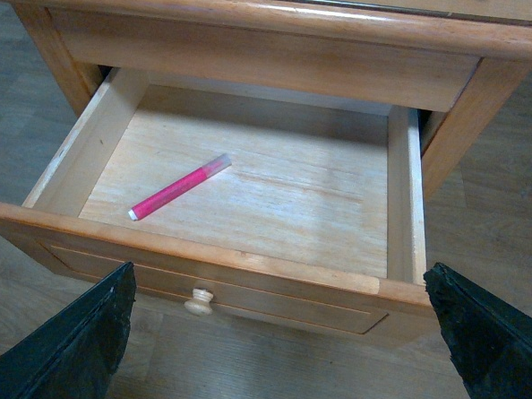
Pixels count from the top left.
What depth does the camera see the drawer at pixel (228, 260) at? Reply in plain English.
The drawer sits about 25.1 centimetres away.
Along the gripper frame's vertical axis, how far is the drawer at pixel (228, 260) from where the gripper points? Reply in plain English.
Move the gripper 9.8 centimetres down.
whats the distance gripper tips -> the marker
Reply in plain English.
Around 31.1 centimetres to the marker.
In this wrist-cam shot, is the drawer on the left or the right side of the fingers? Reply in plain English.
left
